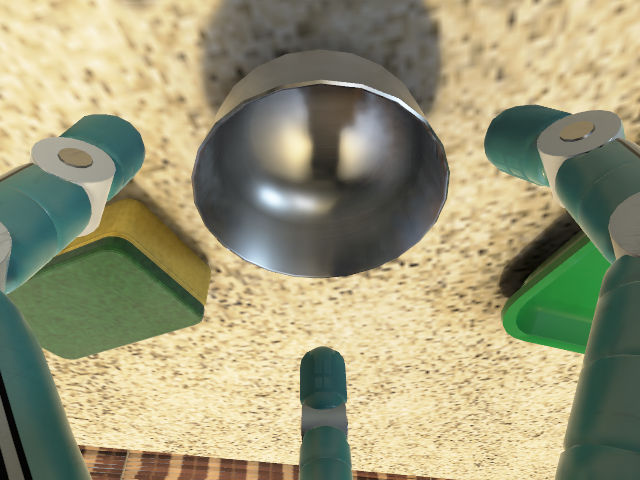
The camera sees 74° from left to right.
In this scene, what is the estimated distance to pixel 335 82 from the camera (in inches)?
4.49

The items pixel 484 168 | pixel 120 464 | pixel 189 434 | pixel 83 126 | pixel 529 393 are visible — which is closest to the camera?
pixel 83 126

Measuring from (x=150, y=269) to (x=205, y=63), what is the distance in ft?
0.293

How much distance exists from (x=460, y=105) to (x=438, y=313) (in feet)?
0.480

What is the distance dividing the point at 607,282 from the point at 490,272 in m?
0.182

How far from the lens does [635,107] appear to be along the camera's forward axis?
0.167 m

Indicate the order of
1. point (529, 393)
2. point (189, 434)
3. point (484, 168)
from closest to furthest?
point (484, 168)
point (529, 393)
point (189, 434)

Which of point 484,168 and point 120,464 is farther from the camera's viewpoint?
point 120,464

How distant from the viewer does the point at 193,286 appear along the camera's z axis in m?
0.211

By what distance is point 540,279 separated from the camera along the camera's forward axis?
0.211 m

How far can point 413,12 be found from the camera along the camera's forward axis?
0.139 metres

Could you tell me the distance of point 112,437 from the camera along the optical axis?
420 mm

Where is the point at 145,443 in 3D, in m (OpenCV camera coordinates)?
(-0.178, 0.207, 0.435)

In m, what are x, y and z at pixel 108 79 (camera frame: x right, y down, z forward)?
(-0.076, -0.058, 0.154)

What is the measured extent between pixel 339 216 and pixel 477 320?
0.470 feet

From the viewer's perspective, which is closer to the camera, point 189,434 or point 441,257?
point 441,257

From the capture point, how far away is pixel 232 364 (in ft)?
1.032

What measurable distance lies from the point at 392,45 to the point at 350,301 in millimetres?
153

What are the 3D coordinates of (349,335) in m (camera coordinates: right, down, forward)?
(0.020, 0.064, 0.288)

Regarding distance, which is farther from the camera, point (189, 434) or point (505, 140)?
point (189, 434)

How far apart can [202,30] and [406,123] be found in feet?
0.255

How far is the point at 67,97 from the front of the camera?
158mm

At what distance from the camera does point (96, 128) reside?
0.102 meters
